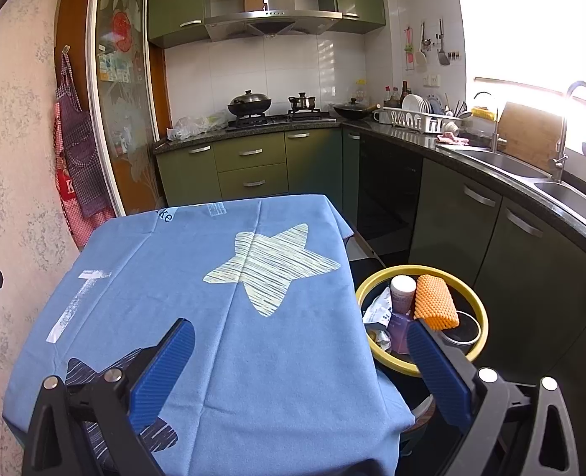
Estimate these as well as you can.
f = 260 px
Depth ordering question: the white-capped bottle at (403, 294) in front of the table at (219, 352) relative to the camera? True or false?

false

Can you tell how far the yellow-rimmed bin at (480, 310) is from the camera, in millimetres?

~322 mm

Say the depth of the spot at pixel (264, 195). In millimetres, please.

~1738 mm

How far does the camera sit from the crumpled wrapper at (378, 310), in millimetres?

~369 mm

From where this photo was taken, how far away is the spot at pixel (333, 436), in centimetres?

~18 cm

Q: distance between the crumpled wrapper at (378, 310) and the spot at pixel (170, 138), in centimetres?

~181 cm

